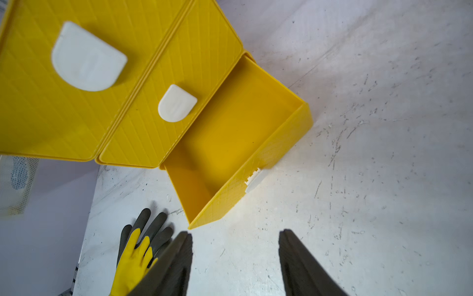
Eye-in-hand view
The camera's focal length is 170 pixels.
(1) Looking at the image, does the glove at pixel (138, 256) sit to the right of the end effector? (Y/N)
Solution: N
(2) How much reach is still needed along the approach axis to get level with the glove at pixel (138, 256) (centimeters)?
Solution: Something like 11.8 centimeters.
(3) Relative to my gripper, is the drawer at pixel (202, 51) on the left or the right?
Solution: For the drawer at pixel (202, 51), it's left.
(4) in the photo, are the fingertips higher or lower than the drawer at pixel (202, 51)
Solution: The fingertips are lower in the photo.
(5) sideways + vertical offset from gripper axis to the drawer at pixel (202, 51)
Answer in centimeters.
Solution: Move the gripper 3.2 centimeters to the left and 9.1 centimeters up.
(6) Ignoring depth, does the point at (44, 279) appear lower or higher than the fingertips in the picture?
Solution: The point at (44, 279) is lower in the picture.
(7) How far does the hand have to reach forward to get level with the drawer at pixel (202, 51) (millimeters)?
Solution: I'd say 121 millimeters.
